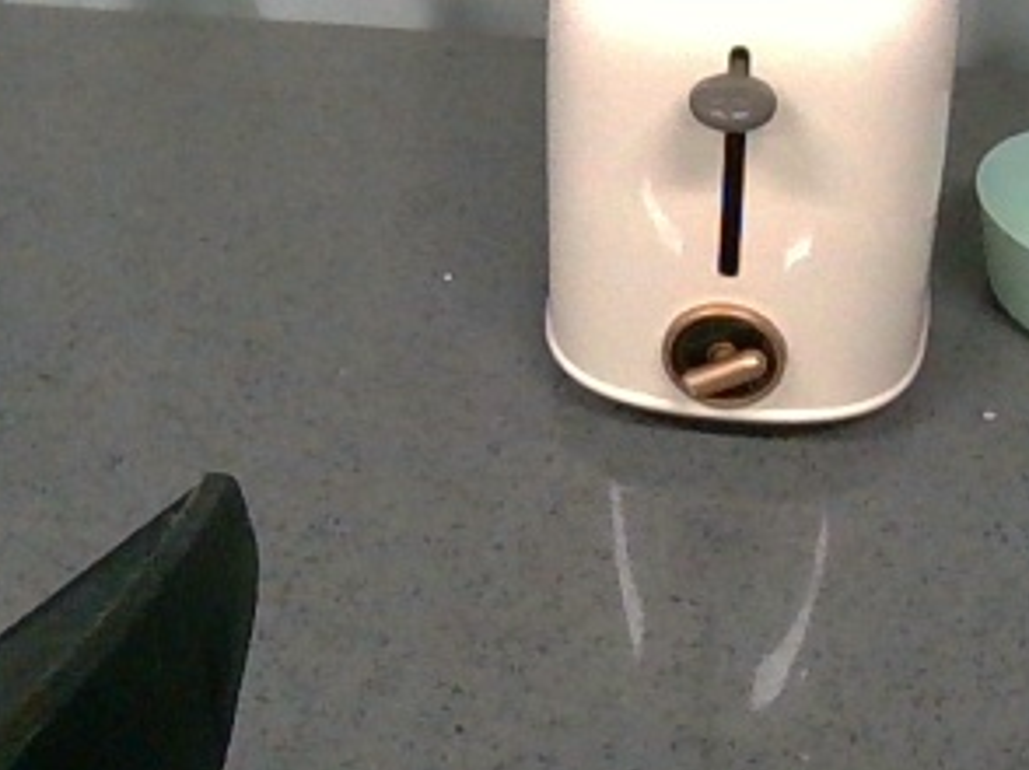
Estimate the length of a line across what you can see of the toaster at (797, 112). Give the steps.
Physical size ~ 12.0 cm
Edge pixels: (547, 112), (946, 112)
Apparent size = 946 - 547 = 399 px
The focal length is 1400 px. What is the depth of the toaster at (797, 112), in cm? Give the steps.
Distance = focal length * physical size / apparent size = 1400 * 12.0 / 399 = 42.1 cm
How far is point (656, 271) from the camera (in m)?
0.435
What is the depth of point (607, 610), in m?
0.410
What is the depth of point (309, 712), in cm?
37.5
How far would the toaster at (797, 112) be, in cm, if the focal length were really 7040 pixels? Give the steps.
Distance = focal length * physical size / apparent size = 7040 * 12.0 / 399 = 211.7 cm
